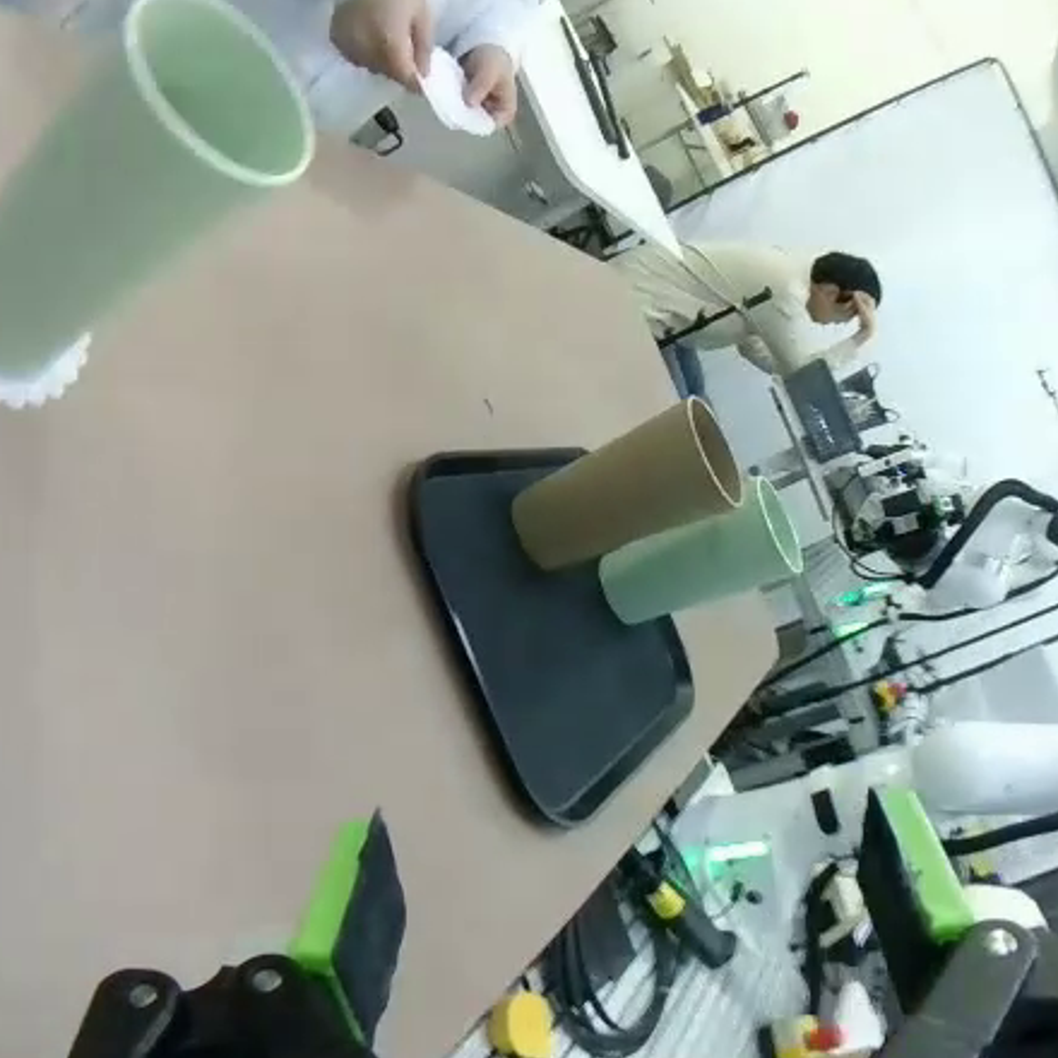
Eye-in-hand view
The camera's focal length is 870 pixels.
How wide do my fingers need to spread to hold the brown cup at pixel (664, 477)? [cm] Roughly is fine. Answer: 7cm.
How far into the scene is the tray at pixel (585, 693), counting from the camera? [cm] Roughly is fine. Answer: 64cm.
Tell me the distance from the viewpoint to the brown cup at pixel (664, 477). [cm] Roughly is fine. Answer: 58cm.
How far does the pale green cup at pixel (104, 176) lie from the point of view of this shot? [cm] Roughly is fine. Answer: 22cm.
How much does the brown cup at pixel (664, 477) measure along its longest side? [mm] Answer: 171mm.
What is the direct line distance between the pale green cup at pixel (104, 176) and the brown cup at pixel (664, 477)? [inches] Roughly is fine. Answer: 16in.
